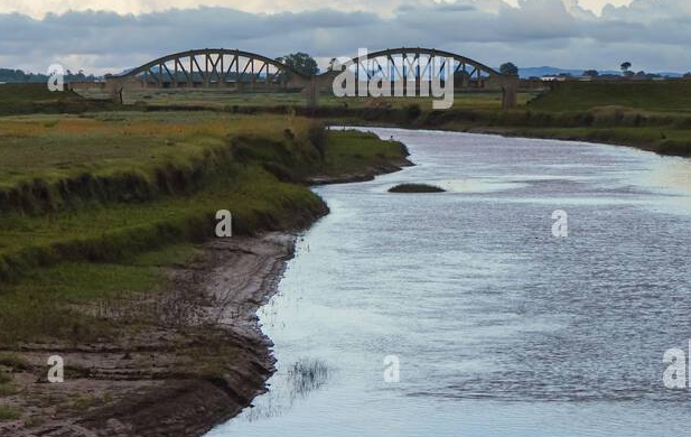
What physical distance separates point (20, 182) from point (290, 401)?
769 inches

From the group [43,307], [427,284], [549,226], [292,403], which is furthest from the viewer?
[549,226]

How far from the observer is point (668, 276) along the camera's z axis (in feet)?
150

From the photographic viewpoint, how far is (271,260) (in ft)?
163

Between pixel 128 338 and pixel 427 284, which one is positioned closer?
pixel 128 338

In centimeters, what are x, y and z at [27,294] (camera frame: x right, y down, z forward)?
(-764, 180, 3547)

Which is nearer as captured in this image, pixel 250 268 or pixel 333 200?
pixel 250 268

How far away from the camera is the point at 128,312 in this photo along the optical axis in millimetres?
35891

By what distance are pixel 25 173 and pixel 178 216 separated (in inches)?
211

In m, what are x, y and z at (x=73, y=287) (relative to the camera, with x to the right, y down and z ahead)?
(-6.89, 1.73, 37.35)

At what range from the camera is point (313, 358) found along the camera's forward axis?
33351 mm

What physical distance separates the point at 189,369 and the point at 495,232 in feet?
106

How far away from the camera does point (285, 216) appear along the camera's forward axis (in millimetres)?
61752

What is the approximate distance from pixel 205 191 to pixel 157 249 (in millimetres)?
15584

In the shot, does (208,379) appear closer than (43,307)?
Yes

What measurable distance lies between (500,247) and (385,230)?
7766mm

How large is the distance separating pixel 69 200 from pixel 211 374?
66.5ft

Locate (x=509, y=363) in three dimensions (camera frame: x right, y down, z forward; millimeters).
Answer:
(3580, 3167, 32005)

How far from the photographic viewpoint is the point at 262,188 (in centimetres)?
6682

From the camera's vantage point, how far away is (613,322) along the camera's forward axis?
3746 centimetres

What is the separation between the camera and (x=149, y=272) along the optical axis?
41460 mm

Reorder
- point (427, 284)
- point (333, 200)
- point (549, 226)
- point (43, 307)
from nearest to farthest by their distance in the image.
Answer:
1. point (43, 307)
2. point (427, 284)
3. point (549, 226)
4. point (333, 200)

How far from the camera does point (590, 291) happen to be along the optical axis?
42.7 metres
